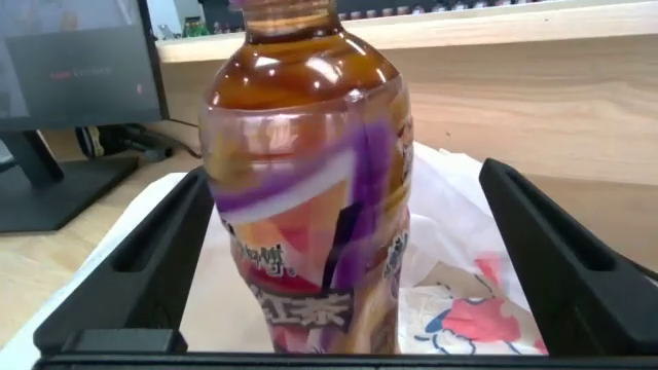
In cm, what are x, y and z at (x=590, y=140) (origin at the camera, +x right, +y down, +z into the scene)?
(27.4, -4.9, 34.9)

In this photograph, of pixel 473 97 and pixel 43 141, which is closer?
pixel 473 97

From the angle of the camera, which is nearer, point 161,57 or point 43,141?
point 161,57

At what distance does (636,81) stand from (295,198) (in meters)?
0.386

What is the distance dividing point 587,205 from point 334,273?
0.353 meters

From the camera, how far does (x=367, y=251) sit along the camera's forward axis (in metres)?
0.096

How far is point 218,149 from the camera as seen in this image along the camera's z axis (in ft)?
0.284

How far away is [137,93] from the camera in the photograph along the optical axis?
1.268ft

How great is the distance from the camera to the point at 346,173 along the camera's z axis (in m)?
0.082

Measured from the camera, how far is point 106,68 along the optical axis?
1.244ft

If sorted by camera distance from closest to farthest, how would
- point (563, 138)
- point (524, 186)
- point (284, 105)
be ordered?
point (284, 105)
point (524, 186)
point (563, 138)

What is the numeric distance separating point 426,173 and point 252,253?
0.571ft

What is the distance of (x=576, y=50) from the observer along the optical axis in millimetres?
314

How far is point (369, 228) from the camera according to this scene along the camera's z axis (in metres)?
0.092

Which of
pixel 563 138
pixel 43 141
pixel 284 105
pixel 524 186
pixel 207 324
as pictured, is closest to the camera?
pixel 284 105

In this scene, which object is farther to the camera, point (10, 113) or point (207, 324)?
point (10, 113)

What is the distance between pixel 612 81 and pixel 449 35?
0.190 meters

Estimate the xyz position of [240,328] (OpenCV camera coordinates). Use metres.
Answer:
(-0.055, 0.088, 0.207)

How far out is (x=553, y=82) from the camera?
0.335 meters

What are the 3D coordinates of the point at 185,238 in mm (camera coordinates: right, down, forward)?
(-40, 15, 93)

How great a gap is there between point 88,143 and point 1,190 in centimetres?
13.9

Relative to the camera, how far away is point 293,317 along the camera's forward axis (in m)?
0.105

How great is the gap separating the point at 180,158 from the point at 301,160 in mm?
539
